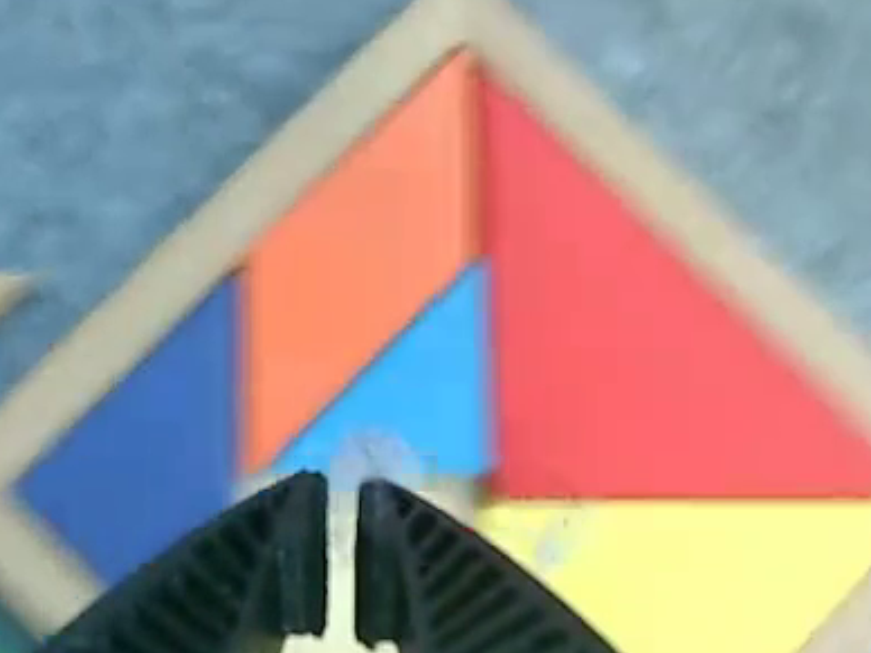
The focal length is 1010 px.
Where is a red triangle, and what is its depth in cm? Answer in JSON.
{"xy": [638, 389], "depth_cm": 15.6}
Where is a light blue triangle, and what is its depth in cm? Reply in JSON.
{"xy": [423, 391], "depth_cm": 15.4}
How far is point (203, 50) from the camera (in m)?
0.168
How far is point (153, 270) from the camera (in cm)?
15.6
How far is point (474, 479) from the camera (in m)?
0.153
